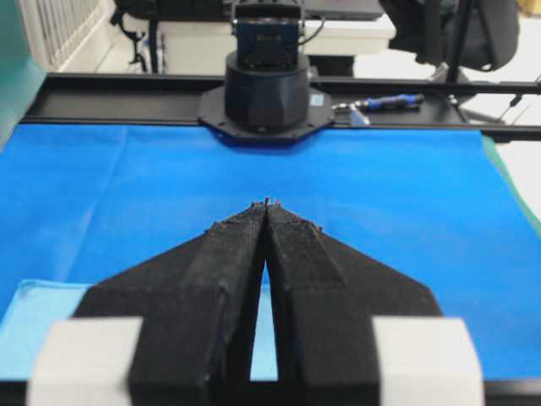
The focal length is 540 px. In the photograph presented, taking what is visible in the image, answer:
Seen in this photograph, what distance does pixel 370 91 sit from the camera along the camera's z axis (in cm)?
84.3

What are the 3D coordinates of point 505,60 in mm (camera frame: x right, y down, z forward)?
(679, -386, 1486)

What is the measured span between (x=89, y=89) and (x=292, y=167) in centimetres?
37.7

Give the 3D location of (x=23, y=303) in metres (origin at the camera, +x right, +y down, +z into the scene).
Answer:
(-0.040, 0.018, 0.091)

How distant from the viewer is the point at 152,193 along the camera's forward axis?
0.599m

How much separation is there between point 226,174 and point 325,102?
0.703ft

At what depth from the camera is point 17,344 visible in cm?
9.0

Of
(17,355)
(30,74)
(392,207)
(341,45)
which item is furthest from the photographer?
(341,45)

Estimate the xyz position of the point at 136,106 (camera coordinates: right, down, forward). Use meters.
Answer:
(-0.180, -0.134, 0.781)

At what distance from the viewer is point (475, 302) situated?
9.7 cm

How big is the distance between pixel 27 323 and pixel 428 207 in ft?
1.777

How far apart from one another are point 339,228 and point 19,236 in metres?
0.320

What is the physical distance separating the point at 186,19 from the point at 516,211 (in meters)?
0.828

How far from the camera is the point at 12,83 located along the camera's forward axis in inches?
28.97

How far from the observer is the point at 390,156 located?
68.2 cm

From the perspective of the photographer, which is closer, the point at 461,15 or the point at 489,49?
the point at 461,15

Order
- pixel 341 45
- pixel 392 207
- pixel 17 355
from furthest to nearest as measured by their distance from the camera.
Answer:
1. pixel 341 45
2. pixel 392 207
3. pixel 17 355

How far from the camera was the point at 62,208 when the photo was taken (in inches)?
22.45

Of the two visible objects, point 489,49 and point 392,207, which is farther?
point 489,49

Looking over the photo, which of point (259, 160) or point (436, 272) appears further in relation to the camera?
point (259, 160)

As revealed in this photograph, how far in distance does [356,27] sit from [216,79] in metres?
0.421

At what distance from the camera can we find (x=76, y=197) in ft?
1.930

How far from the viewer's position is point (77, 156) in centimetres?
66.6
